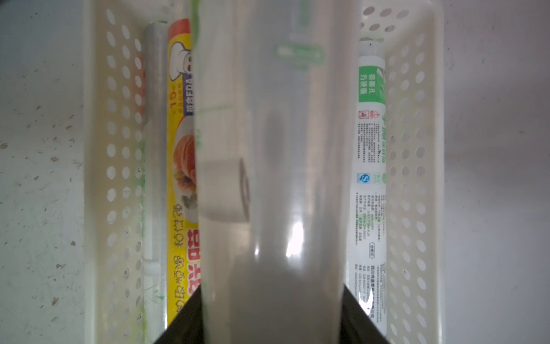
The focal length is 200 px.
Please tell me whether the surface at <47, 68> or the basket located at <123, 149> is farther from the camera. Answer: the surface at <47, 68>
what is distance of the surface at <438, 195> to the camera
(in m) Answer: approximately 0.165 meters
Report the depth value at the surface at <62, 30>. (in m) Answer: approximately 0.192 meters
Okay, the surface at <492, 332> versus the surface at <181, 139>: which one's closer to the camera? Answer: the surface at <181, 139>
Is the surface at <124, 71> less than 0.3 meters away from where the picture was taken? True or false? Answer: true
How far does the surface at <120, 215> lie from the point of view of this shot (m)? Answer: approximately 0.141 meters
